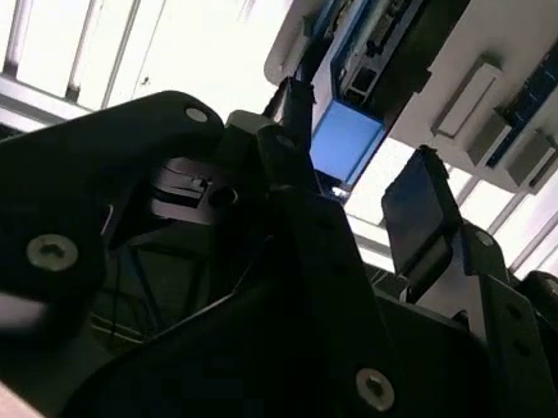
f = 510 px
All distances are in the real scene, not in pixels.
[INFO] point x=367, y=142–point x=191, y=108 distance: 83 mm.
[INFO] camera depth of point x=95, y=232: 72 mm.
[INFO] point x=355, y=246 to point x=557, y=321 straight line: 52 mm.
